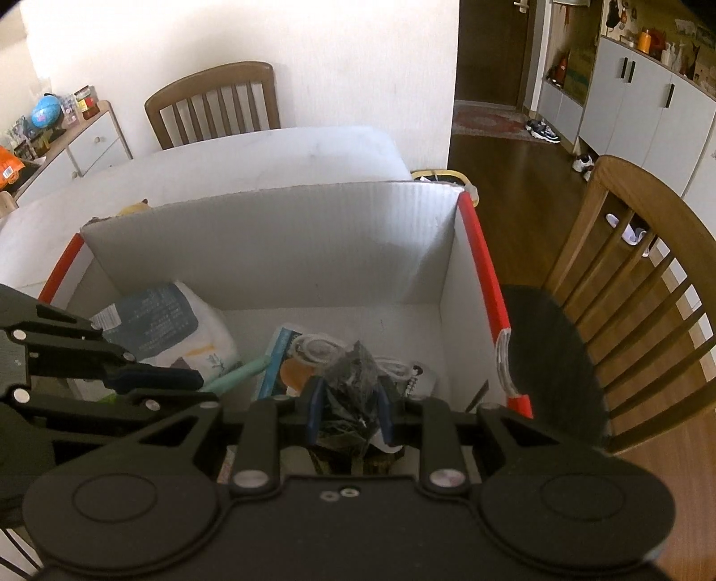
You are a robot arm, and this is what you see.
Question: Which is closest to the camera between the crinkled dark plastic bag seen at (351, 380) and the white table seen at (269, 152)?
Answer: The crinkled dark plastic bag.

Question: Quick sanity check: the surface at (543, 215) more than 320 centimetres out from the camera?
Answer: Nope.

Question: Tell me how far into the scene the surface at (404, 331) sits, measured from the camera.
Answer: Roughly 24.5 centimetres.

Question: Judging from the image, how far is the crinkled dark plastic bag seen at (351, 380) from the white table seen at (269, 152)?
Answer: Roughly 40.6 centimetres.

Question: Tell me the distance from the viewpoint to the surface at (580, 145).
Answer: Roughly 173.2 centimetres.

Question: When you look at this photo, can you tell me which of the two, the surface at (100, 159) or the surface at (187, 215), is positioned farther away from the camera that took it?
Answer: The surface at (100, 159).

